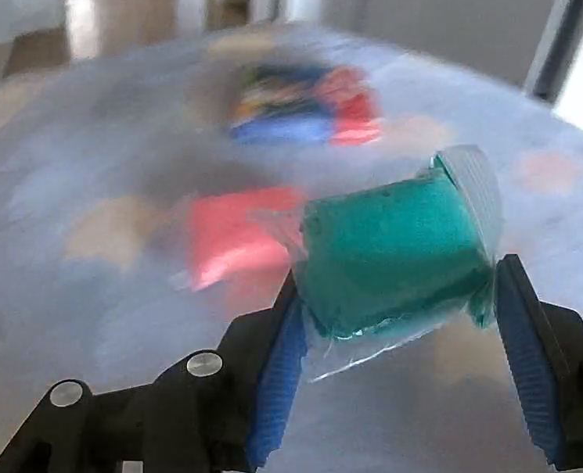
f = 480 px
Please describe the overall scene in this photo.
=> A dark gripper is positioned around a green item in clear wrapping, above a blurry grey-blue surface with pale and pinkish patches. Behind it lie a red item and another item coloured dark blue and red.
please estimate depth for point (496, 436)
(in millimeters)
=> 187 millimeters
Can you tell me whether point (566, 459) or point (388, 28) is closer to the camera?
=> point (566, 459)
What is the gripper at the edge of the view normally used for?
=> It is normally used for grasping and moving objects.
Point (134, 301) and the green packet at (390, 261): which is further from the camera?
=> point (134, 301)
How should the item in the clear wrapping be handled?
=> It should be held gently but securely by its sides so that the wrapping does not tear.
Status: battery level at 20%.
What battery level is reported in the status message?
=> 20%.
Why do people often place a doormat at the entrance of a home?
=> A doormat allows people to wipe dirt and moisture from their shoes before entering.
